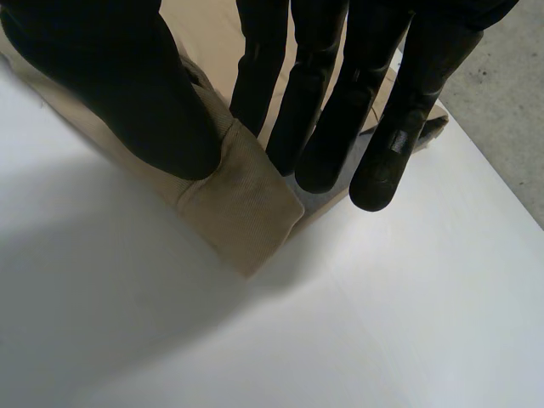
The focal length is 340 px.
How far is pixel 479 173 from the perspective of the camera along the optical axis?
20.26 inches

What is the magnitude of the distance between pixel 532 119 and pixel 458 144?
0.124 m

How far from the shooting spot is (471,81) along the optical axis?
57.4cm

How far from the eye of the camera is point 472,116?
58.3 centimetres

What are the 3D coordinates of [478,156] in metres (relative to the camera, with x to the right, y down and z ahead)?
(0.344, -0.073, 0.546)

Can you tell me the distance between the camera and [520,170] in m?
0.552

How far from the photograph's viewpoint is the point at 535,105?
524mm

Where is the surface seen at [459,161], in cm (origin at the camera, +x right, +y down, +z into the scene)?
(28.5, -6.0, 49.9)

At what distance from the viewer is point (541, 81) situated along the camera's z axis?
51.4 cm

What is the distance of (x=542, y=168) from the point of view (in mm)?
532

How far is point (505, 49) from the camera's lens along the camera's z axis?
537mm

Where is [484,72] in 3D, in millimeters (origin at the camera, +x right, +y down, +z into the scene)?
(364, -217, 559)

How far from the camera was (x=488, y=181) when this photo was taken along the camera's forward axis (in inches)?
20.44
